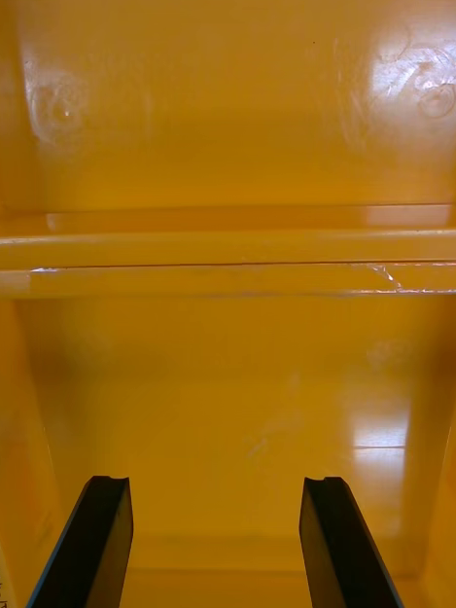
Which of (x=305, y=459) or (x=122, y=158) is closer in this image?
(x=122, y=158)

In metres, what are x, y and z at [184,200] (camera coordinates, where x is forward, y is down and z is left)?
(0.230, -0.062, 0.026)

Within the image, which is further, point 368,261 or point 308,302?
point 308,302

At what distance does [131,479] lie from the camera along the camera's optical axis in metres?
0.300

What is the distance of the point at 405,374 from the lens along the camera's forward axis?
0.268 meters

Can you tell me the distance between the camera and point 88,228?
18.9cm

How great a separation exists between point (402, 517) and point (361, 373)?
5.53 inches

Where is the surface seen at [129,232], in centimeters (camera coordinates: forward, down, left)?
(17.7, -3.3, 4.6)

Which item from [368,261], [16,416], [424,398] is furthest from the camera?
[424,398]

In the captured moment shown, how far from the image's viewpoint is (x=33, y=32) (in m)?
0.201

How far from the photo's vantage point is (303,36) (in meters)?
0.201

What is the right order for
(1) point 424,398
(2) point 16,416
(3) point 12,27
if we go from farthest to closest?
(1) point 424,398
(2) point 16,416
(3) point 12,27

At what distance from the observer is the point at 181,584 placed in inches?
12.84

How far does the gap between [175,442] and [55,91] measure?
243 millimetres

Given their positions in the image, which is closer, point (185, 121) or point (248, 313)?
point (185, 121)

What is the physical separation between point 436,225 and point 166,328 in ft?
0.548

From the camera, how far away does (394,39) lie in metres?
0.202

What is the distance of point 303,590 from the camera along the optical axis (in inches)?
12.70

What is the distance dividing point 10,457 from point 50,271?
0.482 feet

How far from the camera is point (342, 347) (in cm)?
26.2

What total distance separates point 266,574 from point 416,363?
22.6 centimetres

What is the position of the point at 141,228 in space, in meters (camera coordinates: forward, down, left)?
(0.184, -0.036, 0.042)

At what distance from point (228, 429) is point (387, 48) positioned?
0.257m
